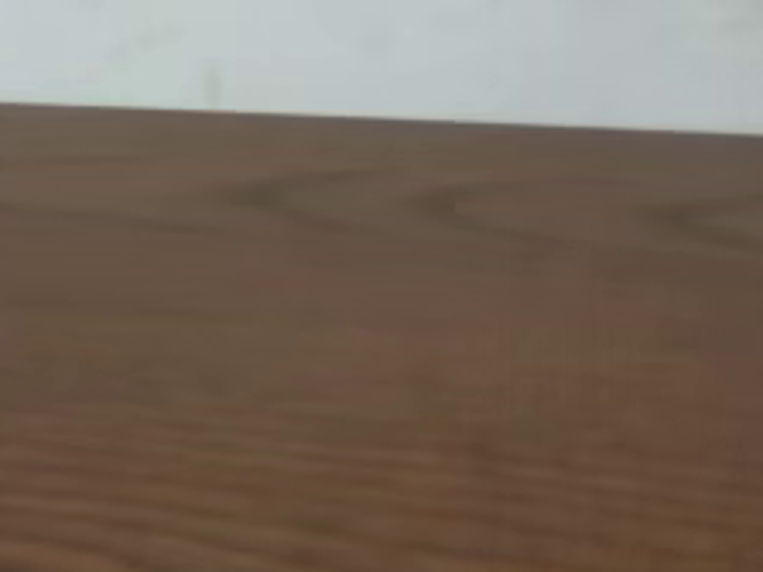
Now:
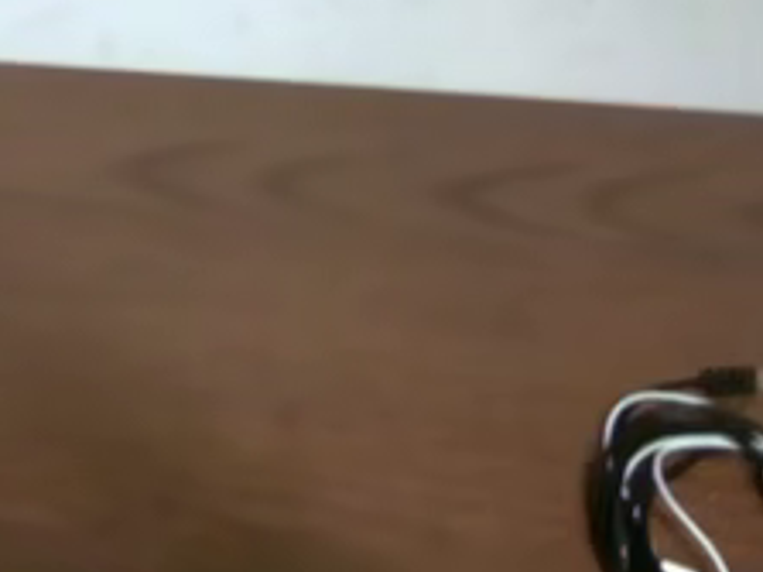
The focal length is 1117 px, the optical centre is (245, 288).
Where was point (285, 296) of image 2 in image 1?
[458, 317]
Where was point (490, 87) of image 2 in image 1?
[694, 120]
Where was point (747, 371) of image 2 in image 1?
out of view
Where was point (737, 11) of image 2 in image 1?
out of view
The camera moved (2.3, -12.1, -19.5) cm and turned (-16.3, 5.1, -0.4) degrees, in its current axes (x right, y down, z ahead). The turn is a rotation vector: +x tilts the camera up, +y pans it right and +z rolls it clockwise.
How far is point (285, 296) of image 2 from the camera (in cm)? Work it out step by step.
Match in image 1: (458, 317)
Lens distortion: small
With the camera's turn undone = (458, 317) rotated by (16.3, -5.1, 0.4) degrees = (362, -5)
Disparity in y = -5 − 296 = -301 px
Pixels from centre = -5 − 288 = -293 px
Depth = (focal length × move down − pixels from centre × move ahead) / disparity = (1117 × (-12.1) − (-293) × (-19.5)) / (-301) = (-13515.7 − 5713.5) / (-301) = -19229.2 / (-301) = 63.9 cm
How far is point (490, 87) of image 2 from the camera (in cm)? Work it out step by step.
Match in image 1: (694, 120)
Lens distortion: small
With the camera's turn undone = (694, 120) rotated by (16.3, -5.1, 0.4) degrees = (617, -215)
Disparity in y = -215 − 87 = -302 px
Pixels from centre = -215 − 288 = -503 px
Depth = (focal length × move down − pixels from centre × move ahead) / disparity = (1117 × (-12.1) − (-503) × (-19.5)) / (-302) = (-13515.7 − 9808.5) / (-302) = -23324.2 / (-302) = 77.2 cm
